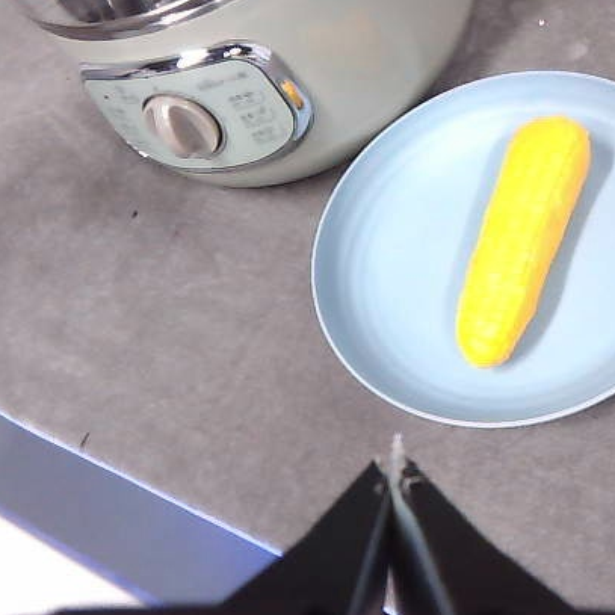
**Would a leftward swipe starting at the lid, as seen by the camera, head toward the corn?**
No.

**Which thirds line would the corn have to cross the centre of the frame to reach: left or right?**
Left.

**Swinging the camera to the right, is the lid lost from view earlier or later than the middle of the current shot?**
Earlier.

